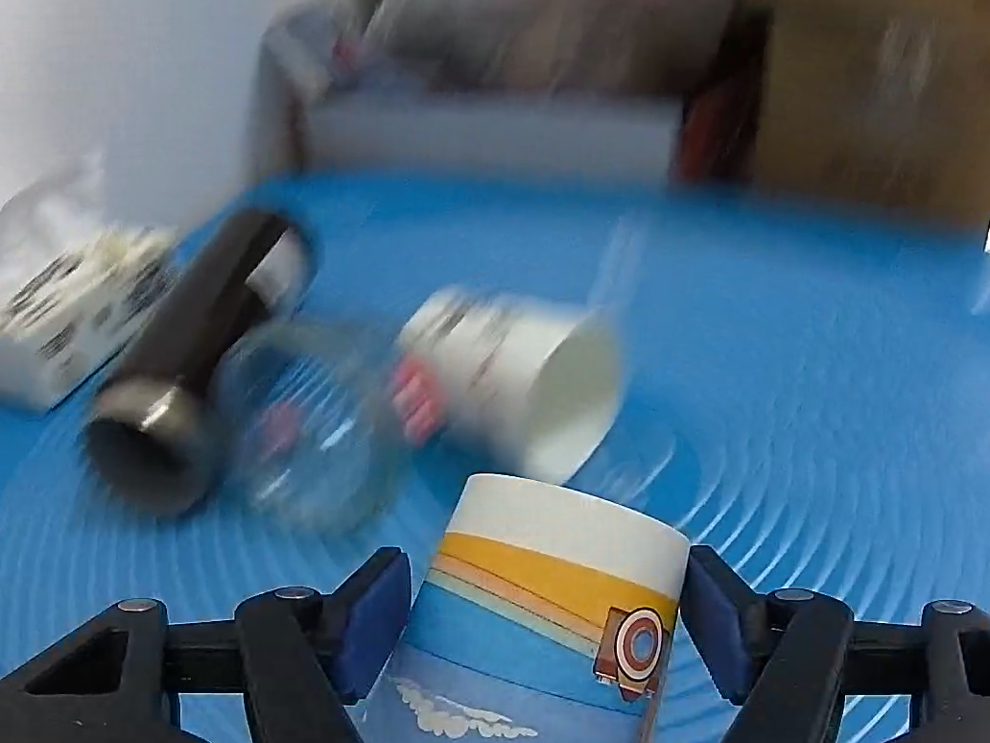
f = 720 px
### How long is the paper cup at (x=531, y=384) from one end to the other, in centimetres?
It comes to about 9.7 cm.

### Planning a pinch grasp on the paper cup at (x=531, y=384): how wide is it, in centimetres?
Maybe 6.5 cm.

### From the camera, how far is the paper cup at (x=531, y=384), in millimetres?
Roughly 260 mm from the viewpoint.

